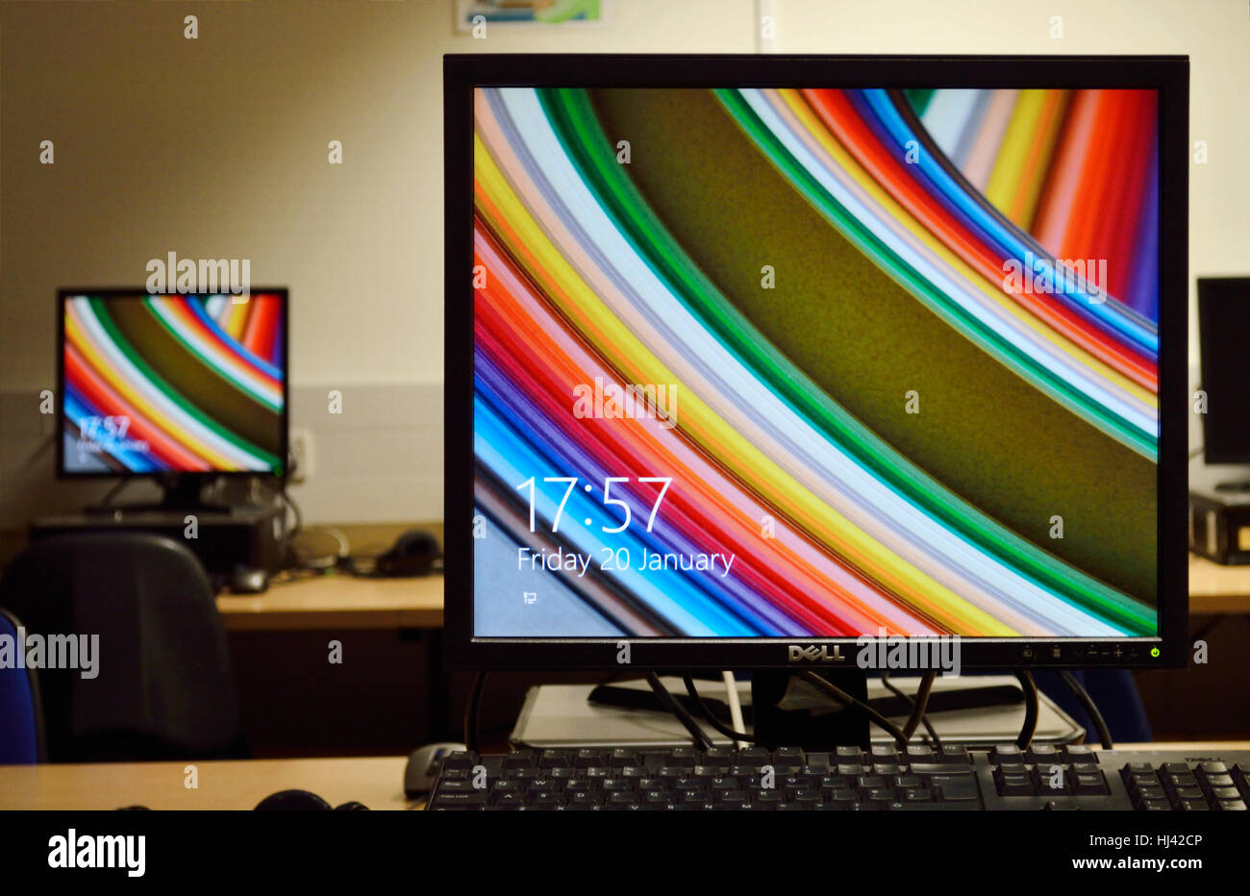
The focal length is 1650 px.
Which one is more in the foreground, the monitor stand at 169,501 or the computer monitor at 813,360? computer monitor
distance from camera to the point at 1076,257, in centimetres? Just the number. 99.9
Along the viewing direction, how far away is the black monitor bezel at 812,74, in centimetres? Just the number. 100.1
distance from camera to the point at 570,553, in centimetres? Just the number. 100.3
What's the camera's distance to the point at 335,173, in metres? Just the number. 2.730
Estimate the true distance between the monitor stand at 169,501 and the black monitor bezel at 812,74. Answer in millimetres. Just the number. 1631
